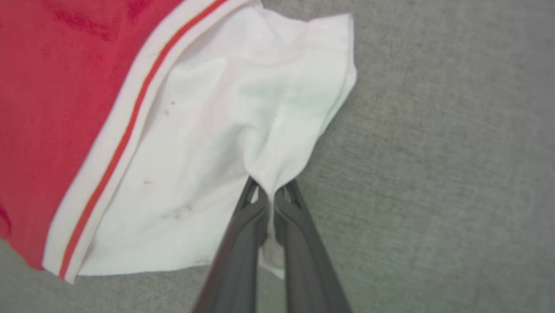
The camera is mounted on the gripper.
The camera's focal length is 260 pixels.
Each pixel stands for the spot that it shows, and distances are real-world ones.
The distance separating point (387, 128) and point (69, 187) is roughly 147 millimeters.
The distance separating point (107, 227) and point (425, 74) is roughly 163 millimeters.
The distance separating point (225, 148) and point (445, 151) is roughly 98 millimeters.
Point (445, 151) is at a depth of 115 millimeters.
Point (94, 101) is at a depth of 112 millimeters.
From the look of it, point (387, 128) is 115 millimeters from the camera.
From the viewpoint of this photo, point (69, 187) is 109 millimeters away.
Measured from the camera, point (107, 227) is 112 millimeters away.
